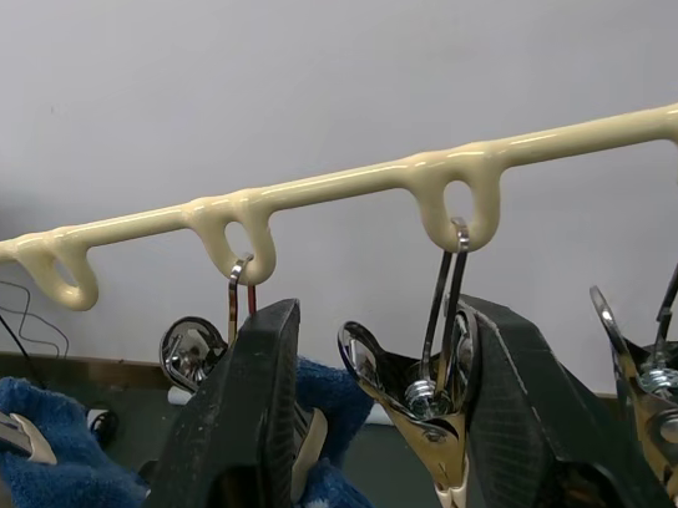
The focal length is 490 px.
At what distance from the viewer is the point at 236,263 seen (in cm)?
12.0

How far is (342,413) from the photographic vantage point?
0.417 feet

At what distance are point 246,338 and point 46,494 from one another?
112mm

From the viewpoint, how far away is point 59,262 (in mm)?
126

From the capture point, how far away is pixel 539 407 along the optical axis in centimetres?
6.6

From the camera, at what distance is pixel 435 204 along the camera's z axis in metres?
0.103

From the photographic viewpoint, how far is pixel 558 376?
7.1cm

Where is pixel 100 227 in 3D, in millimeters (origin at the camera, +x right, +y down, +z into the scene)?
(-58, -7, 118)

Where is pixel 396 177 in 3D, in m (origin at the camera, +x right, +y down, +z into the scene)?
(0.012, -0.016, 0.100)

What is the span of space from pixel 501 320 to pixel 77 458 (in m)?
0.146

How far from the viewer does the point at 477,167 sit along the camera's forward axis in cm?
9.7

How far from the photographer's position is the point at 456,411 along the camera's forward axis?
3.93 inches

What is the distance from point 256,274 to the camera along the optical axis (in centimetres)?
11.6

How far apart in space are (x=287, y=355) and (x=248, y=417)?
0.77 inches

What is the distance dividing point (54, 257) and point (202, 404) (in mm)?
80

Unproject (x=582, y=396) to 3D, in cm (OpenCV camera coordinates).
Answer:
(3.4, 2.0, 6.8)
